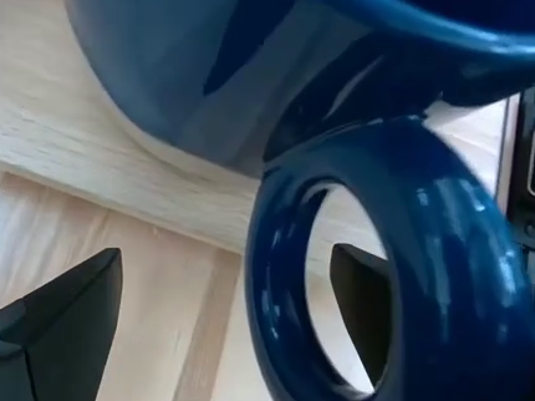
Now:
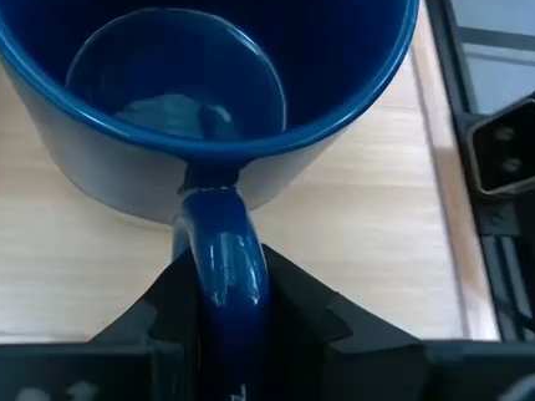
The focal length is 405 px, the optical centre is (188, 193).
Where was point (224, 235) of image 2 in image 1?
moved
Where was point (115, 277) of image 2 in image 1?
[90, 117]
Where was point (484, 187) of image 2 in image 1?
[533, 188]
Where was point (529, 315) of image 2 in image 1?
hidden
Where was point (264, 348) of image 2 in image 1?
on the gripper
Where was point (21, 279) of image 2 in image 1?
out of view
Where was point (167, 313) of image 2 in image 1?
on the gripper
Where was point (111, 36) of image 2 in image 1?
out of view
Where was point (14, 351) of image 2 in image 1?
on the gripper
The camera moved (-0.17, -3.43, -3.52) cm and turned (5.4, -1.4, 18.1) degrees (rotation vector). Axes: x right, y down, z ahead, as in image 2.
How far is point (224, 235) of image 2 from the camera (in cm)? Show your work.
Same point in image 1: it moved, so can't triangulate
Estimated depth ≈ 7.9 cm
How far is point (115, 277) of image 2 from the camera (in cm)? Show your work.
Same point in image 1: (90, 117)
Lens distortion: small
Corrected for the turn = (90, 117) rotated by (-5.4, 1.4, -18.1) degrees = (89, 188)
Shift in y = 188 − 277 = -89 px
Pixels from centre = 188 − 193 = -5 px
Depth = (focal length × move down − pixels from centre × move ahead) ÷ shift = (405 × (-3.43) − (-5) × (-3.52)) ÷ (-89) = (-1389.15 − 17.6) ÷ (-89) = -1406.75 ÷ (-89) = 15.8 cm
